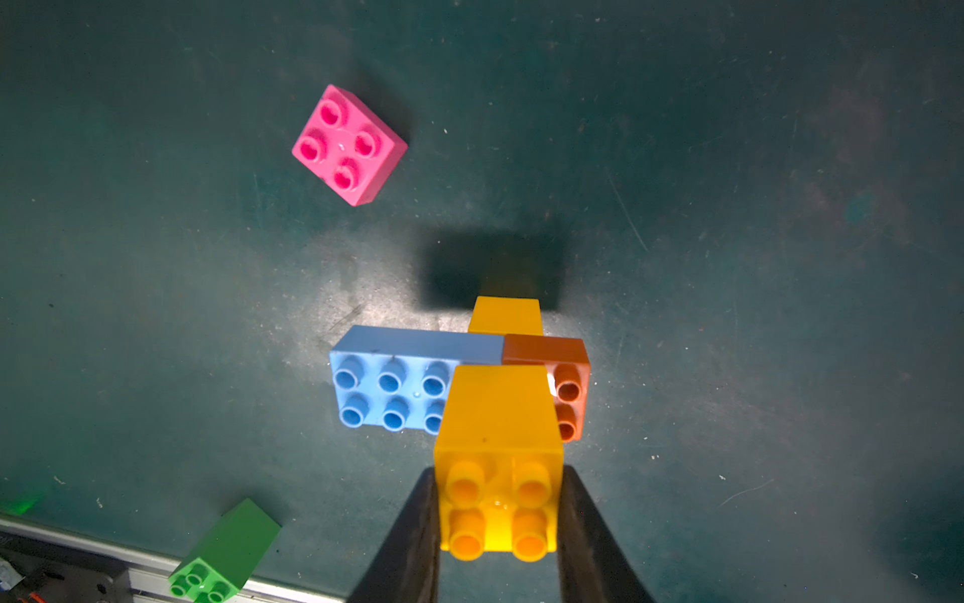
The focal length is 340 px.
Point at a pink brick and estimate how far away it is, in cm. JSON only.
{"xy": [349, 144], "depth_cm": 14.0}
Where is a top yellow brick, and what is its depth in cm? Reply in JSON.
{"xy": [499, 417], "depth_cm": 9.1}
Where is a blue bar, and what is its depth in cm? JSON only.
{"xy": [390, 396], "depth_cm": 12.7}
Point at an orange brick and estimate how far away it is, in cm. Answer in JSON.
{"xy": [568, 391], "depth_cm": 12.3}
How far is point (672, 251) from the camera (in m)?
0.165
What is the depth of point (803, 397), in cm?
18.5
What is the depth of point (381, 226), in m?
0.170
